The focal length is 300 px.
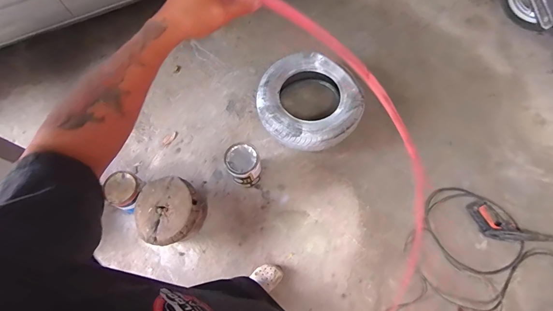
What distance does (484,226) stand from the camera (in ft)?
4.508

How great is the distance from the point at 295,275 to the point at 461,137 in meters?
1.072

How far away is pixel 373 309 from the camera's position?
127.3 cm

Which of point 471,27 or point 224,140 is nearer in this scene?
point 224,140

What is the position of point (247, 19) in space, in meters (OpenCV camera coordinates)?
(-0.206, -0.975, 2.114)

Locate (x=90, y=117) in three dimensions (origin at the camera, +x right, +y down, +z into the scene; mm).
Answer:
(-218, -45, 346)

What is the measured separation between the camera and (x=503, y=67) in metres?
1.704

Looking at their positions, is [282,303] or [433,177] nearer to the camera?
[282,303]

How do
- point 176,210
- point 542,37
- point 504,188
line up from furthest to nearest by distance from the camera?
point 542,37
point 504,188
point 176,210

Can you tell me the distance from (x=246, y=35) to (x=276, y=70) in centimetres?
66.2

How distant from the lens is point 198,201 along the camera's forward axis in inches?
50.25

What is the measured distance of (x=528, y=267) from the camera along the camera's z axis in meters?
1.335

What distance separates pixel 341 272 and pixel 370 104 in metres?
0.847

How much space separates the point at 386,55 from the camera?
1657 mm

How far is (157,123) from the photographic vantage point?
166.5 cm

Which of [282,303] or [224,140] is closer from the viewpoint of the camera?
[282,303]

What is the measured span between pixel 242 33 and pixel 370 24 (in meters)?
0.885

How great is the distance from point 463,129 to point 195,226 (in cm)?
138.4

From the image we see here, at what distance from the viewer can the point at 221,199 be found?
4.845 ft

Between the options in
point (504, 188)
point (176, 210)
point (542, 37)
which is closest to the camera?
point (176, 210)

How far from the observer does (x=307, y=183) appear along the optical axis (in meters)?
1.494

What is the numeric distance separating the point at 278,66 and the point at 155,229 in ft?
3.319

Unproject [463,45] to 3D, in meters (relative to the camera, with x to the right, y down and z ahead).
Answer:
(1.147, -0.675, 1.811)
